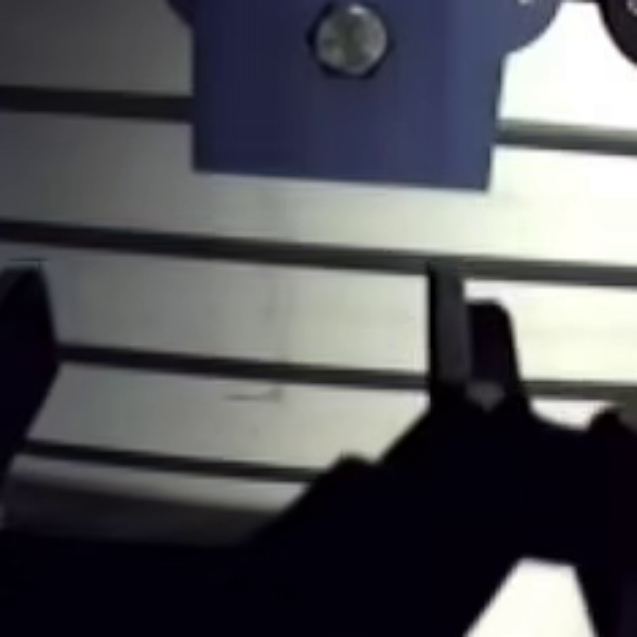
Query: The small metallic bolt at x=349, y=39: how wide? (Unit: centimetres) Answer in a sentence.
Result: My estimate is 1.8 centimeters.
